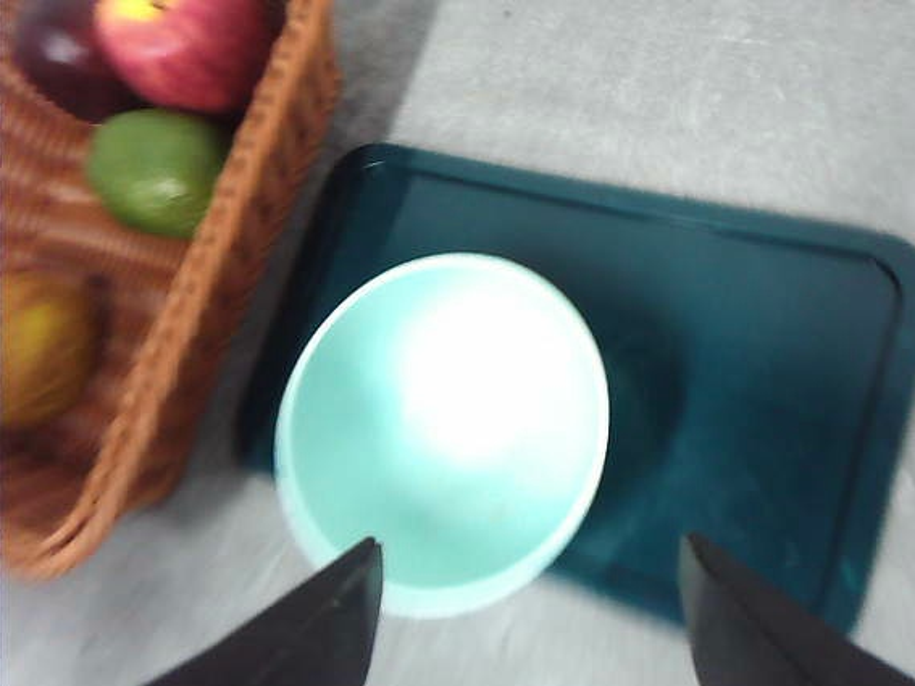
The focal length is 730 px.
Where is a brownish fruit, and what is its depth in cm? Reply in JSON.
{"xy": [39, 344], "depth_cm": 31.1}
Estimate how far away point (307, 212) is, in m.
0.354
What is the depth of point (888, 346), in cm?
26.9
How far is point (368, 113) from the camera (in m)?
0.359
